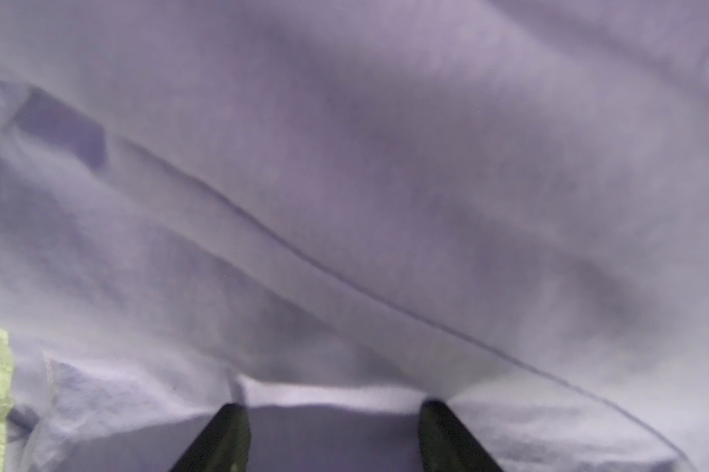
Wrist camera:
Q1. How far apart sideways are the gripper tips and the lavender cloth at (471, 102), and in what direction, in centimetres?
A1. right: 2.7 cm

Q2. fingertips to the lavender cloth, forward component along the approach axis only, in centimetres?
A2. 0.9 cm

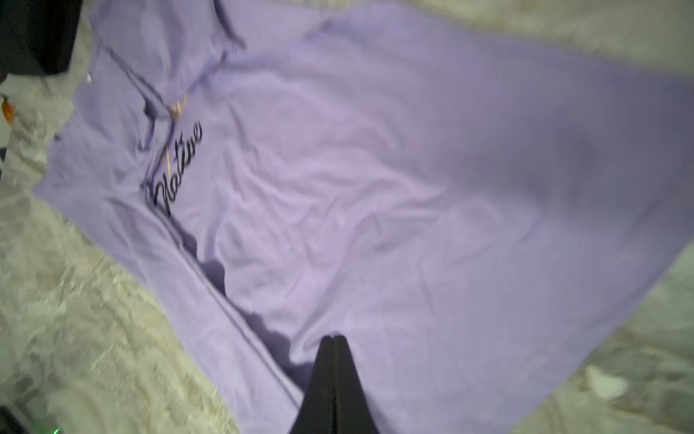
Q3. How far apart sideways are the gripper tips and the lavender fabric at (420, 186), and in what direction, in centimetres?
A3. right: 6.8 cm

Q4. fingertips to the lavender fabric, forward component along the approach axis only, in centimetres?
A4. 12.7 cm

